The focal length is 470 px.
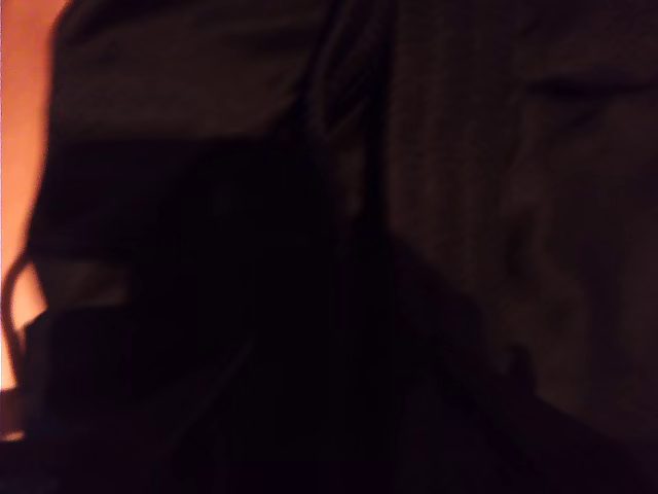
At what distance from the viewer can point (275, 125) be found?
18.5 centimetres

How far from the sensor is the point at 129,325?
16.2 centimetres

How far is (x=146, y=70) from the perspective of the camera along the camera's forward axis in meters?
0.181

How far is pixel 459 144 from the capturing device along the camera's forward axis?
0.192m

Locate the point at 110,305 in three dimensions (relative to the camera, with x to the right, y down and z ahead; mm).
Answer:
(-78, 20, 163)

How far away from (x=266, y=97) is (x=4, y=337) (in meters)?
0.128

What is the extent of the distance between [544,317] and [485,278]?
0.115 ft

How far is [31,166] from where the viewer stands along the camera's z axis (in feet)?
0.544

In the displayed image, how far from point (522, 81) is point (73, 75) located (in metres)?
0.182

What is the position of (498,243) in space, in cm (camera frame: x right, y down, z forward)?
(6.8, -0.1, 19.5)

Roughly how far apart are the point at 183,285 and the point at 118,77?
0.083 metres

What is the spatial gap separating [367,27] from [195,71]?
7.1 cm

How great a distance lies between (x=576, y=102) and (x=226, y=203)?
6.39 inches

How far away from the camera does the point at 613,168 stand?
0.215 meters

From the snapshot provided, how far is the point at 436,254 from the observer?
188 millimetres

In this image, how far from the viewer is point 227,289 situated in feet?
0.570

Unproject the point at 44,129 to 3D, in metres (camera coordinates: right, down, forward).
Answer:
(-0.104, -0.042, 0.169)

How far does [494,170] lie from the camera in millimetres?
196
